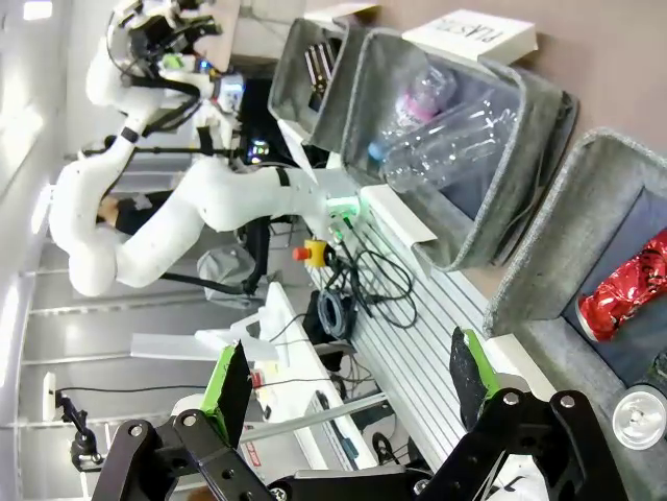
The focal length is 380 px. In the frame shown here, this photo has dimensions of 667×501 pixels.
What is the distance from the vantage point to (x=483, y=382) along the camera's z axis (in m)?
0.105

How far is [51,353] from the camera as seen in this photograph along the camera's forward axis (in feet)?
7.011

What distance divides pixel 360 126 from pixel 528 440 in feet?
1.722

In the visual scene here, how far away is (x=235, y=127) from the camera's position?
1766 millimetres

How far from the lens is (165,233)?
0.765 metres

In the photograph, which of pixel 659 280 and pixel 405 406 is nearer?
pixel 659 280

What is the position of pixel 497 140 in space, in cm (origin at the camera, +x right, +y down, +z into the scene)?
(18.8, -13.4, 39.6)

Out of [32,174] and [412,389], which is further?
[32,174]

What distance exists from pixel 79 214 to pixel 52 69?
437.2 cm

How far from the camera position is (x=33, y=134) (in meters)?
2.920

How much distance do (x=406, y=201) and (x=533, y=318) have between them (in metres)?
0.236

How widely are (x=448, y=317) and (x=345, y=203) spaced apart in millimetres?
369

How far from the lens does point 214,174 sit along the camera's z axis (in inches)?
30.06

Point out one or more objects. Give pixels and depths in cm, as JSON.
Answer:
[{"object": "red can", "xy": [625, 287], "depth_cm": 25.5}]

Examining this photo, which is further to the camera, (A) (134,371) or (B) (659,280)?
(A) (134,371)

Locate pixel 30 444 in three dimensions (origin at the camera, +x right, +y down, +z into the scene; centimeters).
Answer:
(-188.6, 116.3, 160.3)

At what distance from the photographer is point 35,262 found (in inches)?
104.20

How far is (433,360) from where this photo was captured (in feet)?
2.473
